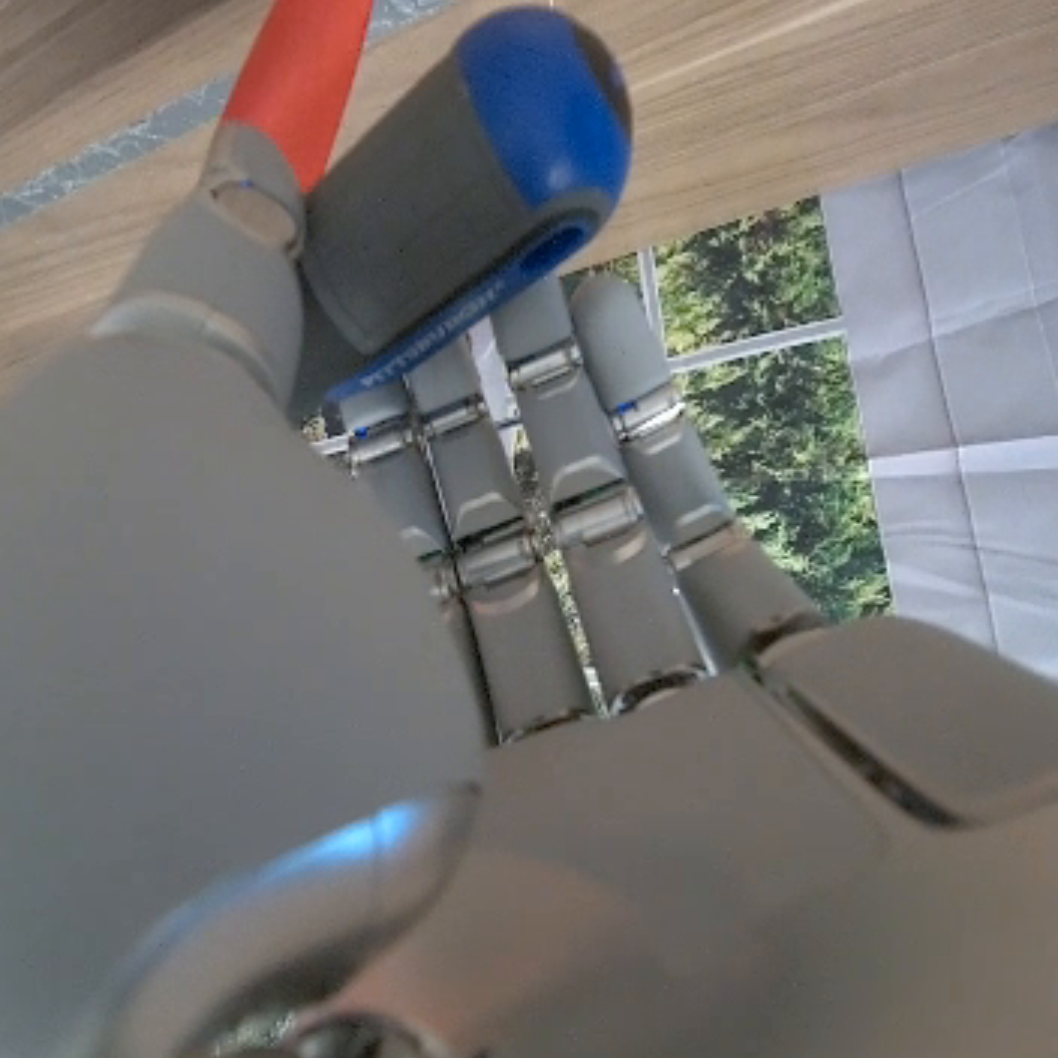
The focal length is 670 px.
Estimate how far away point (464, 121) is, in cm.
9.7
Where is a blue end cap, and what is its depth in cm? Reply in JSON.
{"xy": [539, 70], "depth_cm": 9.5}
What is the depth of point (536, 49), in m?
0.095
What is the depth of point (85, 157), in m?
0.325
